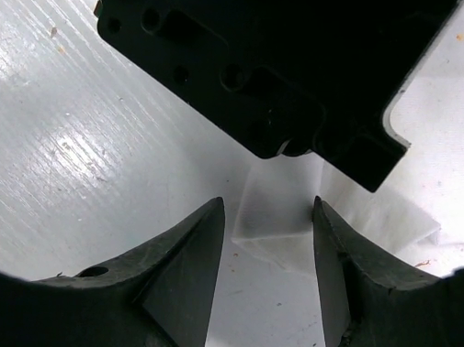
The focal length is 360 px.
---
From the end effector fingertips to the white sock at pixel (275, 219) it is 21 millimeters.
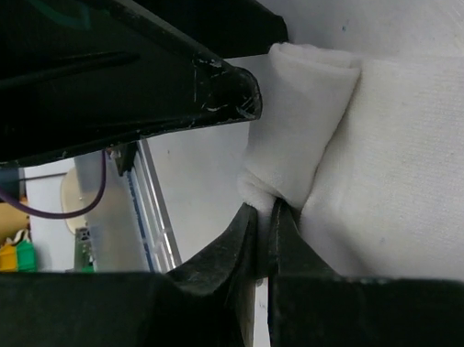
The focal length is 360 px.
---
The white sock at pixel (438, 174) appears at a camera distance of 103 millimeters.
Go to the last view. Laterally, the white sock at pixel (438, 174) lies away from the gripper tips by 51 millimeters right.
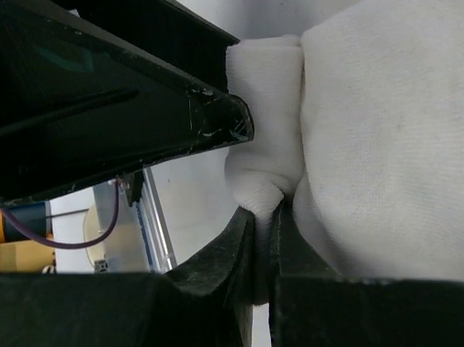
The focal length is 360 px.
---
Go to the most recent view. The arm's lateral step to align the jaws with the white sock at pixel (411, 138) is 42 millimeters right.
